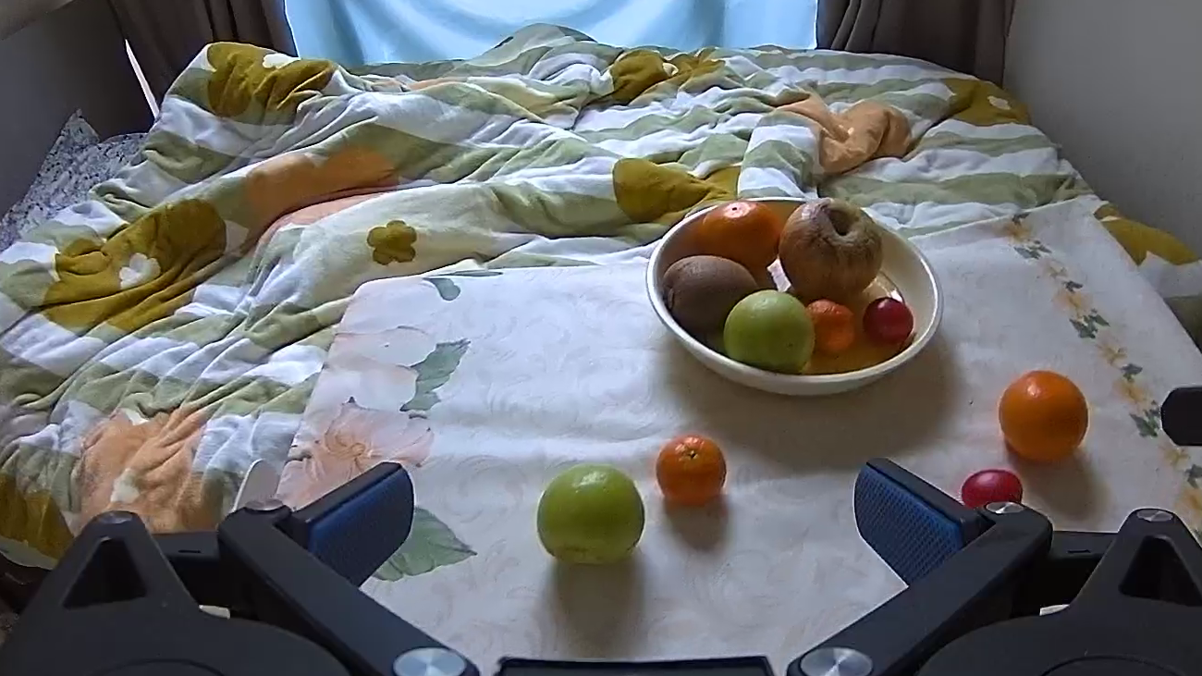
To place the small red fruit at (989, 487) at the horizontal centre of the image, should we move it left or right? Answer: left
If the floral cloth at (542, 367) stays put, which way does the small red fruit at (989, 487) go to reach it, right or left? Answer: left
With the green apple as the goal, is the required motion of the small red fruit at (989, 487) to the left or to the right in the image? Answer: left
